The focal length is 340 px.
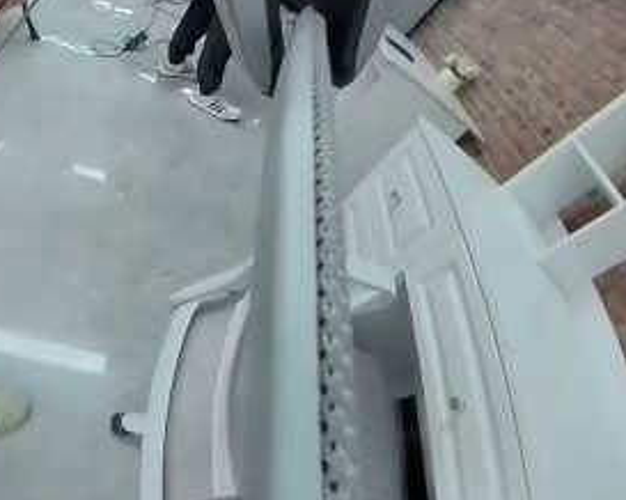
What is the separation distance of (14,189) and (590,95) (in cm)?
201.4

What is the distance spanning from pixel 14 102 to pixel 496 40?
2237 millimetres

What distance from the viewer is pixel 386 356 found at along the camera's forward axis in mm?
1007

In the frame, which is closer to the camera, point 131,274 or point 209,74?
point 131,274

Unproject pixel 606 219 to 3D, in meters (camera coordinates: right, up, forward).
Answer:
(0.666, 0.101, 0.670)

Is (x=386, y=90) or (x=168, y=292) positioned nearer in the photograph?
(x=168, y=292)

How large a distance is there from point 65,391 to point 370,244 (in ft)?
2.69

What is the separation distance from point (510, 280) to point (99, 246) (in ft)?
3.48

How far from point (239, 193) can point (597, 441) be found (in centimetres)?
139.3

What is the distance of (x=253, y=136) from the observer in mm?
1739

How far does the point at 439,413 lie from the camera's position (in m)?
0.47

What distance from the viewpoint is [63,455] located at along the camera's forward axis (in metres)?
0.58

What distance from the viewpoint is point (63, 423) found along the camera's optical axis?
617mm

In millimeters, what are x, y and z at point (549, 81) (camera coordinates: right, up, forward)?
(999, 766, 1313)

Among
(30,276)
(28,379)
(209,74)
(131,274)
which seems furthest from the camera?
(209,74)

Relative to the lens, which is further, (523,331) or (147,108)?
(147,108)

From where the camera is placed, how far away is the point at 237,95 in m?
1.90

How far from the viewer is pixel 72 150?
108.4 cm

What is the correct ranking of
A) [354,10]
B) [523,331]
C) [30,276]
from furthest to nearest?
[30,276]
[523,331]
[354,10]

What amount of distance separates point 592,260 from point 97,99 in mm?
1814

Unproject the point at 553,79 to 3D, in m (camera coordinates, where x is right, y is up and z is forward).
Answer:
(1.010, 0.771, 1.293)

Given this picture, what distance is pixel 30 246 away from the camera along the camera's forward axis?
816 millimetres

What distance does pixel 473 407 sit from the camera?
1.415ft
